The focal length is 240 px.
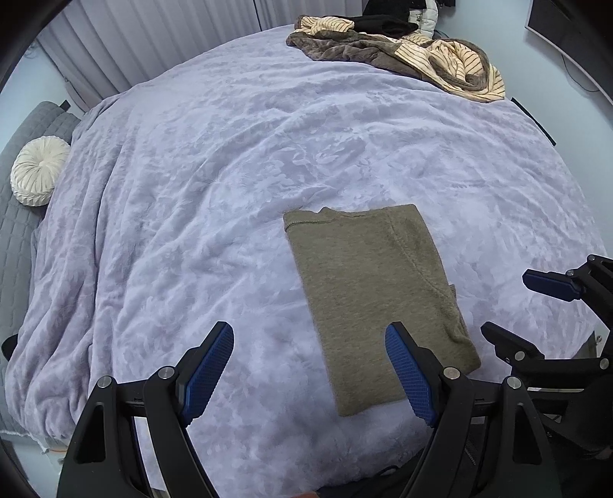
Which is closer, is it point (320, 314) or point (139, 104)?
point (320, 314)

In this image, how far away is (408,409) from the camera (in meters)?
0.248

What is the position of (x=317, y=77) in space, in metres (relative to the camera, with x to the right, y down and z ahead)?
(0.027, -0.521, 0.524)

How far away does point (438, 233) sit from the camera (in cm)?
33.6

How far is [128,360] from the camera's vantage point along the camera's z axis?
0.321 metres

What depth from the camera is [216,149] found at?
1.537ft

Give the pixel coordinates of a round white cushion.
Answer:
(36,171)

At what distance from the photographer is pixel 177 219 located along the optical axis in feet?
1.362

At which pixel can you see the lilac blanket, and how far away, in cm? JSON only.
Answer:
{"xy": [230, 172], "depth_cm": 44.0}

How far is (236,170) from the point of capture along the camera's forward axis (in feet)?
1.445

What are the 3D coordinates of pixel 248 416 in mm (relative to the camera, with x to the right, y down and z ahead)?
(-86, 224, 278)

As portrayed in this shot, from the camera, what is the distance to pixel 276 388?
0.290m

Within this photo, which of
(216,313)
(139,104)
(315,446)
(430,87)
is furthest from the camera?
(139,104)

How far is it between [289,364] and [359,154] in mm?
385

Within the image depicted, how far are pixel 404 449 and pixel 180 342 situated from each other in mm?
378

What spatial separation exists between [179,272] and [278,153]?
0.298 meters

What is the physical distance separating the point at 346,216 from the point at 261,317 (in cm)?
20.0

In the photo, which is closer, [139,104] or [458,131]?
[458,131]

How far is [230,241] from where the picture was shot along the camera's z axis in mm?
381
